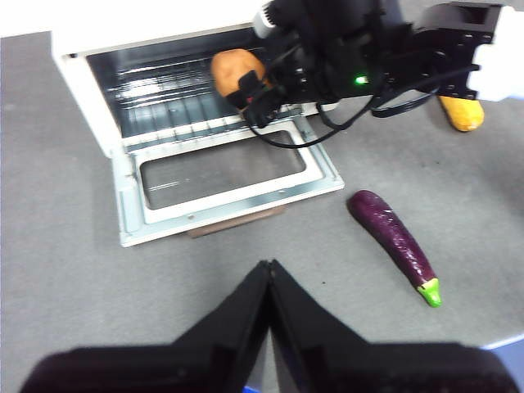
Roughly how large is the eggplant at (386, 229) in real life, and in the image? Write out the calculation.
Real size ≈ 15.4 cm
Edges: (355, 193), (438, 289)
Apparent size = √((438 − 355)² + (289 − 193)²) = 127 px
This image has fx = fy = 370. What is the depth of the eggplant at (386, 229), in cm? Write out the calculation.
Distance = focal length × real size / apparent size = 370 × 15.4 / 127 = 44.9 cm
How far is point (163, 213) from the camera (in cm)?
46.8
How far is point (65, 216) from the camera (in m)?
0.514
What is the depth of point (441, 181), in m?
0.551
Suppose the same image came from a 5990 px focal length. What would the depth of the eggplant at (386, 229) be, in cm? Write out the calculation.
Distance = focal length × real size / apparent size = 5990 × 15.4 / 127 = 726.3 cm
